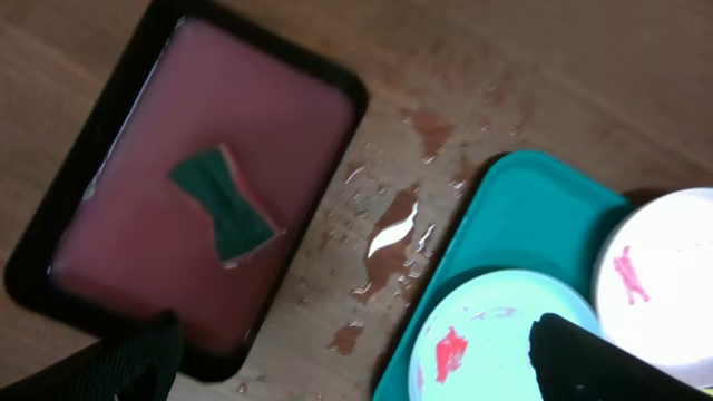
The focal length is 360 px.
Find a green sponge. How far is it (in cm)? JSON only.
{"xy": [223, 201], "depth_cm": 28.8}
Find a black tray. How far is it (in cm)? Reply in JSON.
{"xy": [355, 91], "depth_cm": 30.9}
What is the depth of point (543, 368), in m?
0.090
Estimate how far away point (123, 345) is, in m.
0.072
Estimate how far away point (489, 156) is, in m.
0.344
